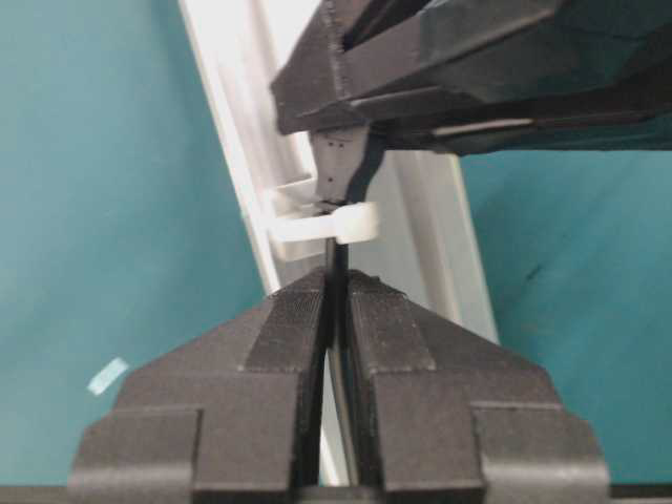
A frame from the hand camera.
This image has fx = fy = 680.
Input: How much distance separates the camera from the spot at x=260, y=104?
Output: About 18.1 centimetres.
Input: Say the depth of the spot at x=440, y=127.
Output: About 11.8 centimetres.
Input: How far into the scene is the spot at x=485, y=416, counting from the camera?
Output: About 7.8 centimetres.
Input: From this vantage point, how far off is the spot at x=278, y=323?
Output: About 11.2 centimetres.
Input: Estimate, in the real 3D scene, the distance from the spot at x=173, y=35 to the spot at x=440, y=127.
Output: About 10.8 centimetres.
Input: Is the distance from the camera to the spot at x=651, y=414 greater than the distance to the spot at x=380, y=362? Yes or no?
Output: Yes.
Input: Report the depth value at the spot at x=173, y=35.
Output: About 19.5 centimetres.
